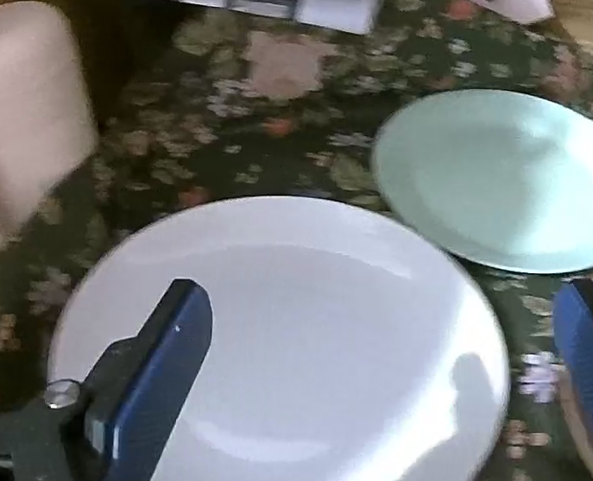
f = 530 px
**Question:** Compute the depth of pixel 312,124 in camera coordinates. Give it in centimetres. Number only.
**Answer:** 37.9

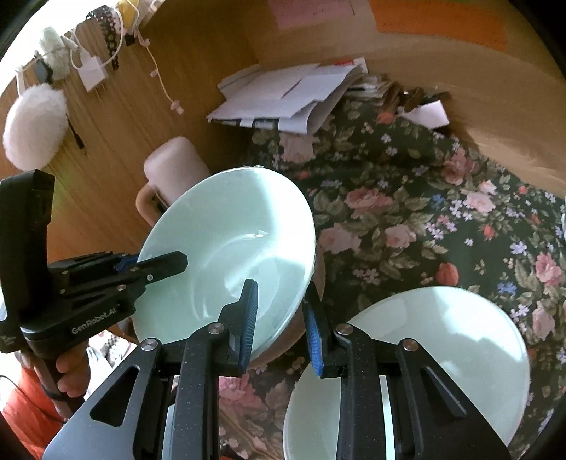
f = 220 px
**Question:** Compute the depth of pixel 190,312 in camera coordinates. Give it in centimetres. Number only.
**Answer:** 16.3

